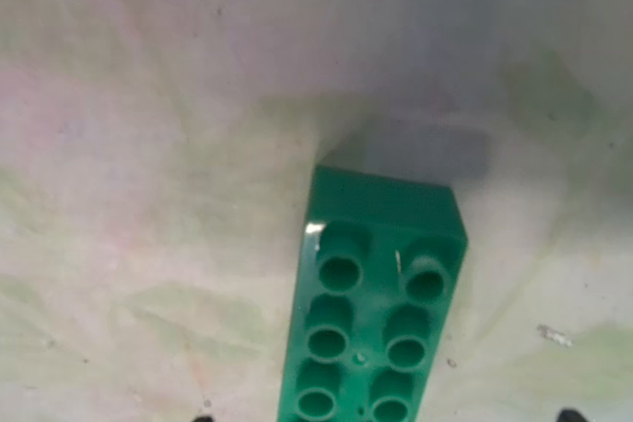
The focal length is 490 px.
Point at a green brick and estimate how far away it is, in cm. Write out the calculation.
Pixel: (377, 328)
Edges: (292, 314), (440, 337)
Size in pixels = sqrt((440 - 292)^2 + (337 - 314)^2) = 150 px
Actual size: about 3.0 cm
Distance = focal length * actual size / size in pixels = 490 * 3.0 / 150 = 9.8 cm
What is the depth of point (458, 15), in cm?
9.7
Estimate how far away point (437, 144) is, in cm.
10.7
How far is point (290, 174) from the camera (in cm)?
10.9
